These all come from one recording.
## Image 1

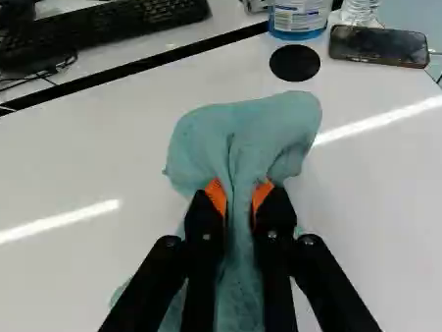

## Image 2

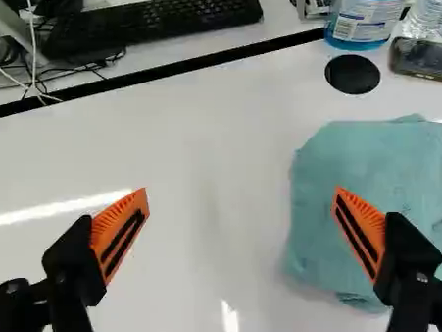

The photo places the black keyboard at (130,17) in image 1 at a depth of 479 mm.
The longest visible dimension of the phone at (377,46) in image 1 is 169 mm.
